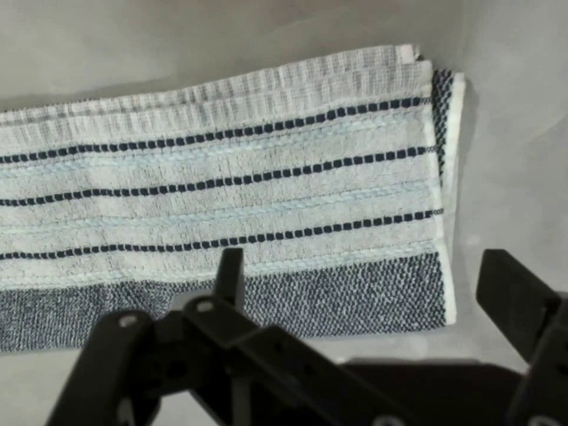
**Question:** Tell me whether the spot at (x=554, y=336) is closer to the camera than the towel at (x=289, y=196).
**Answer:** Yes

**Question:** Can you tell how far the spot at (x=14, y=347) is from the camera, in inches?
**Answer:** 13.0 in

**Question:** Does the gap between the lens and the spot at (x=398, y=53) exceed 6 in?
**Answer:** Yes

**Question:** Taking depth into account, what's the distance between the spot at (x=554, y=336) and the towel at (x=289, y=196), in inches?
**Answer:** 7.0 in

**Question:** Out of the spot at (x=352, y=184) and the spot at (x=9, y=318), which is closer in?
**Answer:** The spot at (x=352, y=184)

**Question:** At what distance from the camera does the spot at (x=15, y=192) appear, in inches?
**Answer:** 10.9 in

